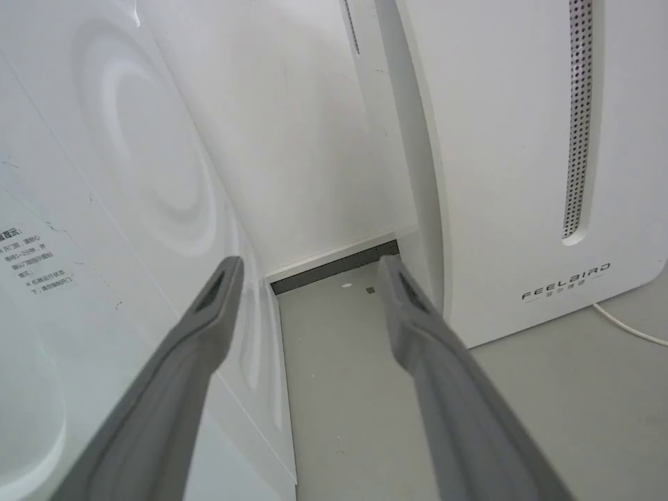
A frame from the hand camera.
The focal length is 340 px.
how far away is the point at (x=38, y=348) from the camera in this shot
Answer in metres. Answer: Depth: 0.254 metres.
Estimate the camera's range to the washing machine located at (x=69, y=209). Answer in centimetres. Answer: It's about 20.7 centimetres away.
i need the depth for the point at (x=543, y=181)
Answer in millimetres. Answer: The depth is 437 millimetres.
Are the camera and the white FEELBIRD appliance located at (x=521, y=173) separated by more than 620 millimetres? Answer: no
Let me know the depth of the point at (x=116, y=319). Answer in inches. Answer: Approximately 9.2 inches.
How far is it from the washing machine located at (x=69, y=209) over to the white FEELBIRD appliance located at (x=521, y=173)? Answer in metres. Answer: They're about 0.456 metres apart.
